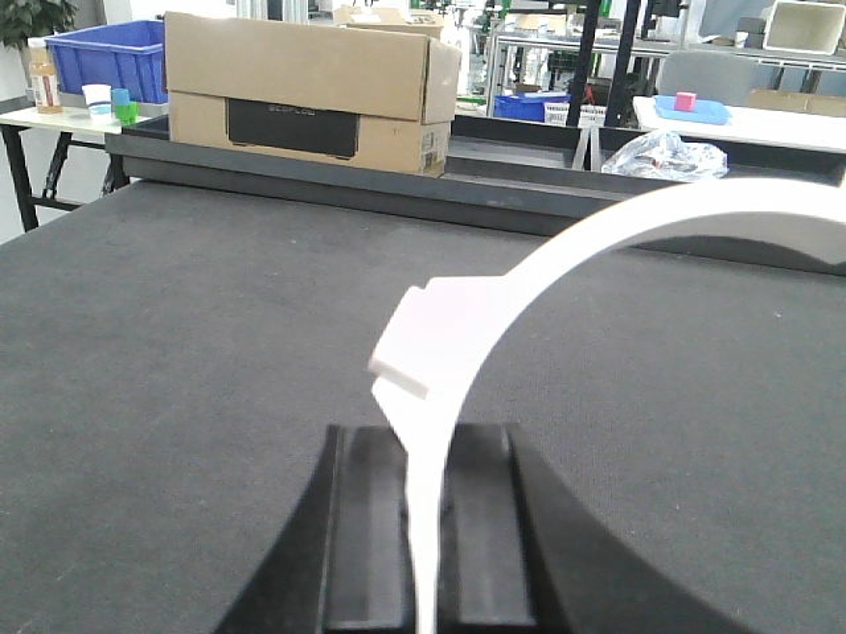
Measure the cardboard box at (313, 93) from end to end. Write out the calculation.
True size: about 49.6 cm
Edge pixels: (169, 80), (454, 107)
Apparent size = sqrt((454 - 169)^2 + (107 - 80)^2) = 286 px
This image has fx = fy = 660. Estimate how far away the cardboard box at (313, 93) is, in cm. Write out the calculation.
Depth = focal length * true size / apparent size = 660 * 49.6 / 286 = 114.5 cm
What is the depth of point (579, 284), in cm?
91.6
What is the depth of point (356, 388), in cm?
66.7
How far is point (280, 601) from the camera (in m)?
0.075
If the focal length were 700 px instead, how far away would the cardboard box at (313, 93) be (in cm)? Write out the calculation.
Depth = focal length * true size / apparent size = 700 * 49.6 / 286 = 121.4 cm
